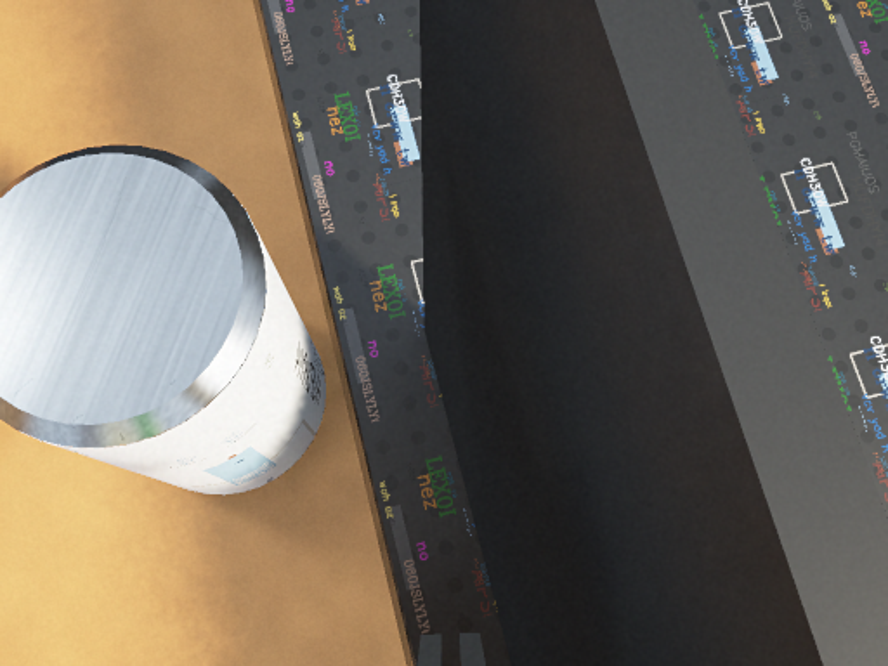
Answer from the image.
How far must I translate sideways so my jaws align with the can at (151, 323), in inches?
2.3 in left, more or less.
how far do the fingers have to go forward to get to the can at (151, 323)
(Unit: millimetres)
About 45 mm.
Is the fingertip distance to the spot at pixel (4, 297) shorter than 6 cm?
no
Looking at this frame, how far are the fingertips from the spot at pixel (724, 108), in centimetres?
Something like 11.8 cm.
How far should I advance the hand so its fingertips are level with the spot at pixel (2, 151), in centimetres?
Something like 20.1 cm.
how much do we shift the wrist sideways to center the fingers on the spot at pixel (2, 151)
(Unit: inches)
Should be 6.2 in left.
